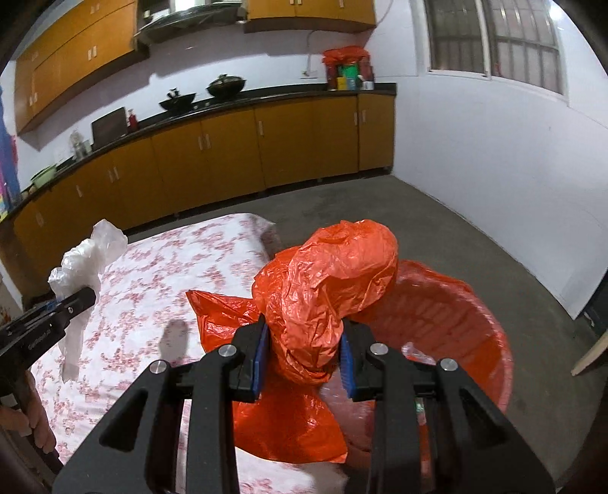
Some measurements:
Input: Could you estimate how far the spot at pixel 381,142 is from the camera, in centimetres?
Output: About 177.3 centimetres.
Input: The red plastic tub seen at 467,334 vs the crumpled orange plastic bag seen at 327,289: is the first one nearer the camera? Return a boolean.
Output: False
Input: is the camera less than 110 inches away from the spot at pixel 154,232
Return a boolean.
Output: True
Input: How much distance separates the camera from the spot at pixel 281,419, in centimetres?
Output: That's 8.8 centimetres.
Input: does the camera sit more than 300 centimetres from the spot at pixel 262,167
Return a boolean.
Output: False
